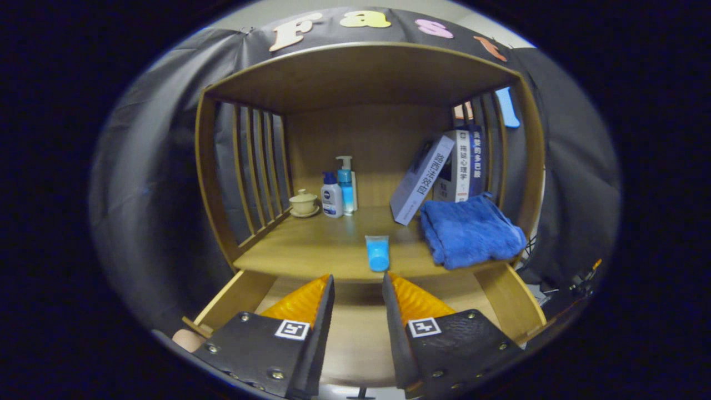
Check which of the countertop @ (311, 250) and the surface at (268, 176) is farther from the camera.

the surface at (268, 176)

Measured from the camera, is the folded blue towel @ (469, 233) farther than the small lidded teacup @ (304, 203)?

no

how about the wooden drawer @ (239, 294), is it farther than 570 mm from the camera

no

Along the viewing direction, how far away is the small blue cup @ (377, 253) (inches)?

10.3 in

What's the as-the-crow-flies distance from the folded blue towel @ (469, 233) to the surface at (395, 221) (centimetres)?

22.6 cm

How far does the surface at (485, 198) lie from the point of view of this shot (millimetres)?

329 mm

